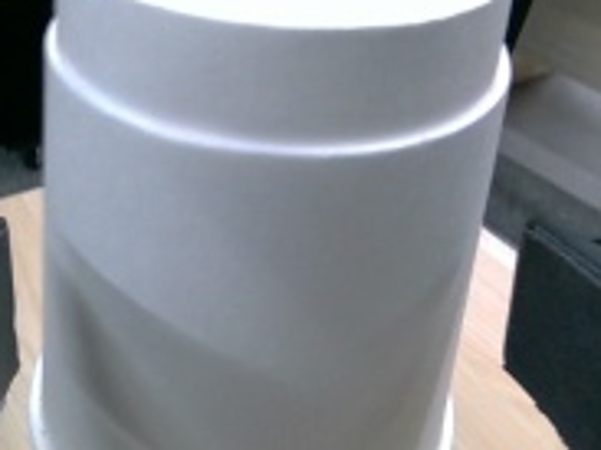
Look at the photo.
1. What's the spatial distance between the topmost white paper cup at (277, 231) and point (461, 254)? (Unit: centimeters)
3.2
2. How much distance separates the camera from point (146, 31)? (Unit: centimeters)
7.7
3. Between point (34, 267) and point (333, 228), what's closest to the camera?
point (333, 228)
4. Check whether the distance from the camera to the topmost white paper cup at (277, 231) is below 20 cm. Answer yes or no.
Yes.
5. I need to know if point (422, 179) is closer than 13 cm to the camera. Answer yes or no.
Yes.
